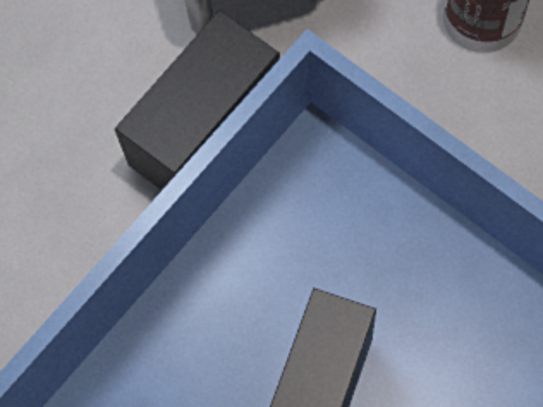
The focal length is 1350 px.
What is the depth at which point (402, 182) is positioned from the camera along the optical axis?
2.639 ft

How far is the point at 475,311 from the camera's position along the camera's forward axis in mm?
776

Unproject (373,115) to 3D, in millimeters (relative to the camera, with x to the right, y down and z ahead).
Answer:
(58, -50, 768)

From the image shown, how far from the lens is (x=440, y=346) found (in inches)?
30.34

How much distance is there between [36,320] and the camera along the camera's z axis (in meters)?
0.79

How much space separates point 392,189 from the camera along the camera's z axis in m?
0.80

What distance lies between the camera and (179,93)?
2.517ft

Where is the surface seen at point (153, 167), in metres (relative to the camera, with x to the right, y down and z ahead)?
(-0.067, -0.020, 0.774)

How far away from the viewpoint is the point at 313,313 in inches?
27.74

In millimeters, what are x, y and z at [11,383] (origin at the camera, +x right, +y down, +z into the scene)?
(-134, 93, 700)

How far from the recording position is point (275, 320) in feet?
2.56

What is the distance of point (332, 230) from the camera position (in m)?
0.80
